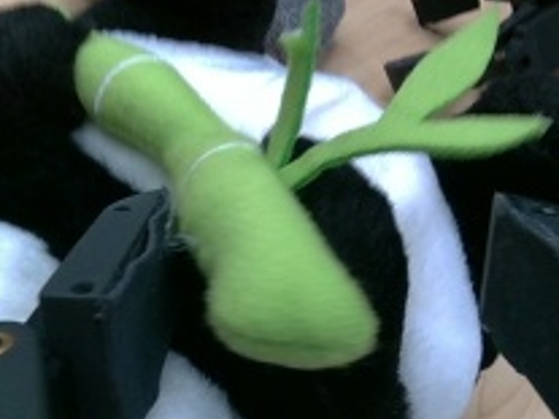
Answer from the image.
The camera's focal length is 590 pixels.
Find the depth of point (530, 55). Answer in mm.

Roughly 289 millimeters.

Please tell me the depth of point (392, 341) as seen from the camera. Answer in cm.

12.4 centimeters.

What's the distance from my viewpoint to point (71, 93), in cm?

I'd estimate 12.8 centimeters.

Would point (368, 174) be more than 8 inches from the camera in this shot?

nope

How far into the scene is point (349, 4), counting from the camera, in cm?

Roughly 39.9 centimeters from the viewpoint.

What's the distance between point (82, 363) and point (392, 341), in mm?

73 millimeters or so.

